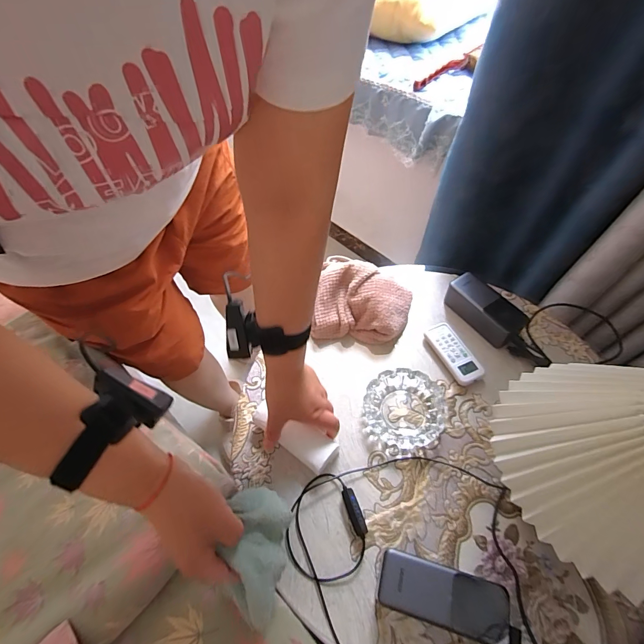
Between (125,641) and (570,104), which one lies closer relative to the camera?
(125,641)

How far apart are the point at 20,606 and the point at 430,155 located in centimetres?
100.4

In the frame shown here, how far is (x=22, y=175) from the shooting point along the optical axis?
0.175 m

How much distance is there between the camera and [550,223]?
0.669 meters

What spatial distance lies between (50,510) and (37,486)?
1.52 inches

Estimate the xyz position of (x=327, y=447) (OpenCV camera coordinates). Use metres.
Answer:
(0.007, 0.172, 0.482)

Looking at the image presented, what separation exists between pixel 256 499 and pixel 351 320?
31.3 centimetres

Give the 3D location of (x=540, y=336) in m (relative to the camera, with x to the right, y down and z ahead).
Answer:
(0.373, 0.025, 0.603)

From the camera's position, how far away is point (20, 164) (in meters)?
0.172

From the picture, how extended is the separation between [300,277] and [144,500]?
8.84 inches

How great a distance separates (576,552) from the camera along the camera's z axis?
0.995ft

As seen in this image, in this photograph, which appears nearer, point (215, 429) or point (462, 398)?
point (462, 398)

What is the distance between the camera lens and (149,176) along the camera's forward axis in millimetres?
220

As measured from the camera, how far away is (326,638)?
398 mm

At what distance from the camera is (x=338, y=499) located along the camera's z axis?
1.548ft

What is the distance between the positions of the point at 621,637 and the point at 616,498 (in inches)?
9.28

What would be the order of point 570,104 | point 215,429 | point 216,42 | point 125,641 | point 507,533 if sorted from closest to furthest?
point 216,42, point 125,641, point 507,533, point 570,104, point 215,429

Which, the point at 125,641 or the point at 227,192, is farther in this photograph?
the point at 227,192

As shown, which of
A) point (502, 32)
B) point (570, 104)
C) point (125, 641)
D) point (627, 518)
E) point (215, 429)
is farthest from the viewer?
point (215, 429)

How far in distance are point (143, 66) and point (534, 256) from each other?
2.510 feet

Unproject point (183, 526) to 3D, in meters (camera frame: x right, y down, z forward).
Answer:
(-0.113, 0.167, 0.288)

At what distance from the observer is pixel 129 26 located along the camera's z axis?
5.97 inches

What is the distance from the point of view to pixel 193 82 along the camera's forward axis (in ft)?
0.601
